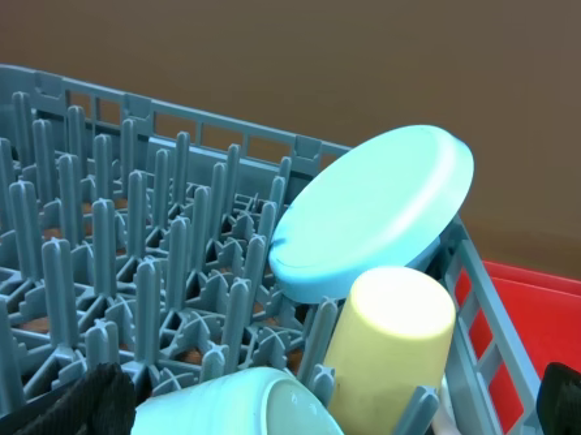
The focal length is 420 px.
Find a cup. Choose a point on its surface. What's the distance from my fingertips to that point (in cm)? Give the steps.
Where the fingertips would meet: at (332, 384), depth ≈ 9.5 cm
Cup: at (386, 353), depth ≈ 22.1 cm
Forward = object depth − fingertip depth = 22.1 − 9.5 = 12.6 cm
Right of the fingertips ≈ 2.7 cm
Down from the fingertips ≈ 2.8 cm
Straight-line distance = √(forward² + right² + down²) = √(12.6² + 2.7² + 2.8²) = 13.2 cm
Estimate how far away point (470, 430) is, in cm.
25.4
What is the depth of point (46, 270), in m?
0.241
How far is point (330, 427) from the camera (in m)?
0.187
